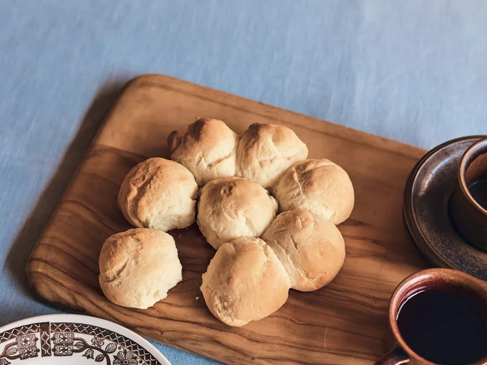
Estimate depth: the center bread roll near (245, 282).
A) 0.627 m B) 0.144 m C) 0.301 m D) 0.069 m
A
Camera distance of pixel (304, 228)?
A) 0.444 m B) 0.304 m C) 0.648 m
C
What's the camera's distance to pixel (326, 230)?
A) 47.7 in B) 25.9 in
B
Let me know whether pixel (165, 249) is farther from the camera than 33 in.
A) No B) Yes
A
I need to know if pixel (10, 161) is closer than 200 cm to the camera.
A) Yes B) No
A
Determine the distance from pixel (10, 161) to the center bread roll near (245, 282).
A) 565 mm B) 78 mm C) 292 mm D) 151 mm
C
